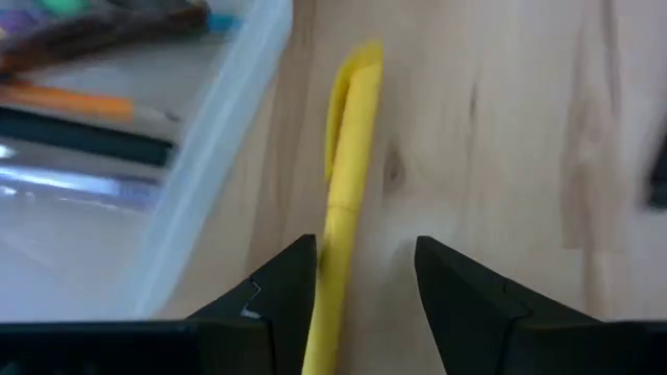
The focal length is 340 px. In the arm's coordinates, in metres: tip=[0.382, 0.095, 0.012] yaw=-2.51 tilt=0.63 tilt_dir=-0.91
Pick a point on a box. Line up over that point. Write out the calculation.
Box: at (214, 135)
Spot straight below the gripper: (366, 253)
Offset right in the image ~ -0.053 m
Offset up in the image ~ 0.040 m
Image right, in the arm's axes = (cos(yaw), sin(yaw)) = (cos(-2.51), sin(-2.51)) = (-0.807, -0.590)
Image up, in the arm's axes = (-sin(yaw), cos(yaw)) = (0.590, -0.807)
Move = offset right * image right + offset up * image up = -0.053 * (-0.807, -0.590) + 0.040 * (0.590, -0.807) = (0.066, -0.001) m
New position = tip + move = (0.382, 0.095) + (0.066, -0.001) = (0.448, 0.094) m
Distance to move = sqrt(0.066**2 + (-0.001)**2) = 0.066 m
Already lined up (within 0.02 m)? 0.066 >= 0.02, so no
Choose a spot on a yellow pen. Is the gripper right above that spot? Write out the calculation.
Yellow pen: at (347, 178)
Spot straight below the gripper: (366, 253)
Offset right in the image ~ -0.006 m
Offset up in the image ~ 0.023 m
Image right, in the arm's axes = (cos(yaw), sin(yaw)) = (cos(-2.51), sin(-2.51)) = (-0.807, -0.590)
Image up, in the arm's axes = (-sin(yaw), cos(yaw)) = (0.590, -0.807)
Move = offset right * image right + offset up * image up = -0.006 * (-0.807, -0.590) + 0.023 * (0.590, -0.807) = (0.018, -0.015) m
New position = tip + move = (0.382, 0.095) + (0.018, -0.015) = (0.400, 0.080) m
Distance to move = sqrt(0.018**2 + (-0.015)**2) = 0.023 m
Lined up (within 0.02 m)? 0.023 >= 0.02, so no
